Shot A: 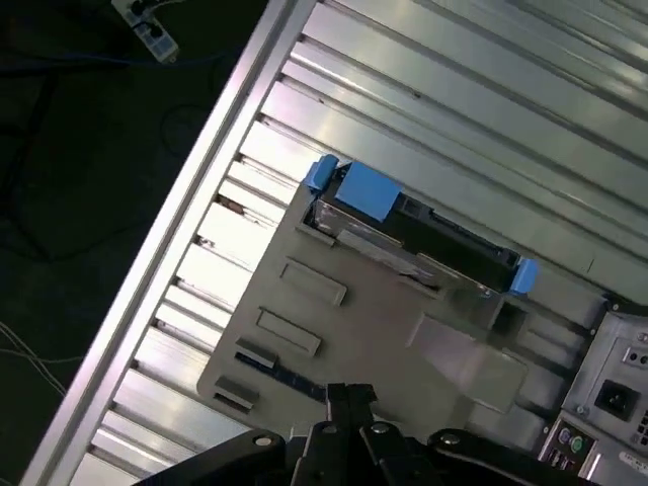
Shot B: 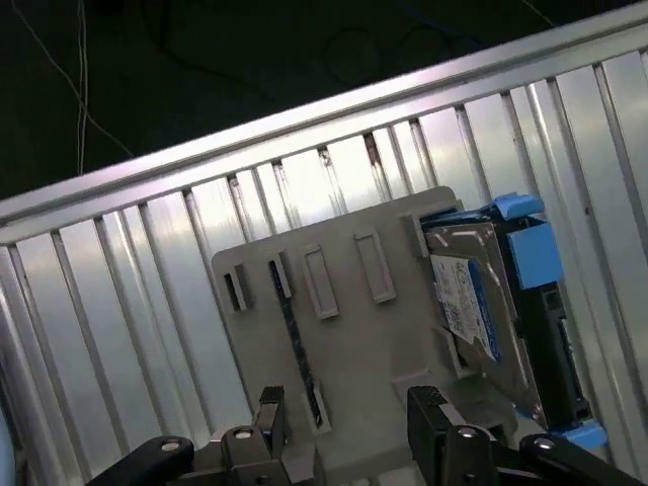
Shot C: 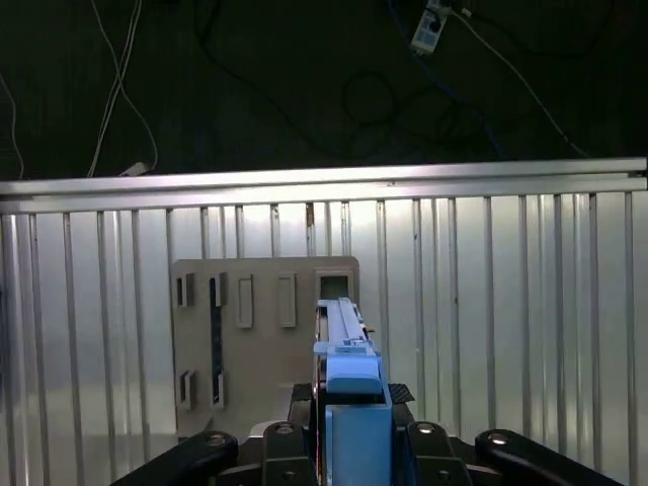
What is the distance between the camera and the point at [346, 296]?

411 mm.

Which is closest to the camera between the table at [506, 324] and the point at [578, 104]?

The table at [506, 324].

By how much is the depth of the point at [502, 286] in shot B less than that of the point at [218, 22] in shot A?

965 mm.

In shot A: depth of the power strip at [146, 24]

1113 mm.

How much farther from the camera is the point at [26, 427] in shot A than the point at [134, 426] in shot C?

675 mm.

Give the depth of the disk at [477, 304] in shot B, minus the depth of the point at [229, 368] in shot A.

-104 mm.

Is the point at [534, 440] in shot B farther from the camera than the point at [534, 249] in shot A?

Nope.

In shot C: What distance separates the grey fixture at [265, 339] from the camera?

431 mm.

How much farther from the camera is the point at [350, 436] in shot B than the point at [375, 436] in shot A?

213 mm.

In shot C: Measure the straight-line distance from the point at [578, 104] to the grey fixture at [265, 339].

1270 mm.

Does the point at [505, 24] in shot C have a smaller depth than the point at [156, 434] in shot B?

Nope.

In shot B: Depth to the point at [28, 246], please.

328 mm.

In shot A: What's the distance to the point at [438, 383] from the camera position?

326 mm.

